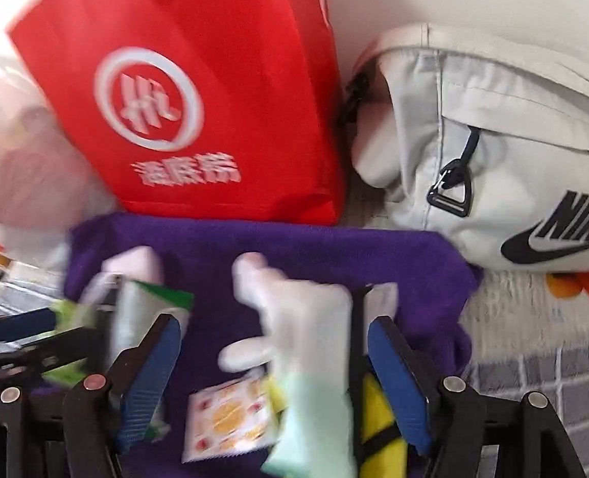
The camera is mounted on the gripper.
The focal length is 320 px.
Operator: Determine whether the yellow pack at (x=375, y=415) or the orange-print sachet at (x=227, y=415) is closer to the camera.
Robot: yellow pack
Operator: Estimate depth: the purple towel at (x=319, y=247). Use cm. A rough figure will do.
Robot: 25
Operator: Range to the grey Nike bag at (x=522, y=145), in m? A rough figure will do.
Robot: 0.15
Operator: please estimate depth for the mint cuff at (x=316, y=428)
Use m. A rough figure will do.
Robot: 0.13
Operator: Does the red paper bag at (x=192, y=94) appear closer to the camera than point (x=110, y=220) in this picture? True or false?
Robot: True
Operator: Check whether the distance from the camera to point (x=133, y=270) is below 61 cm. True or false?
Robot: True
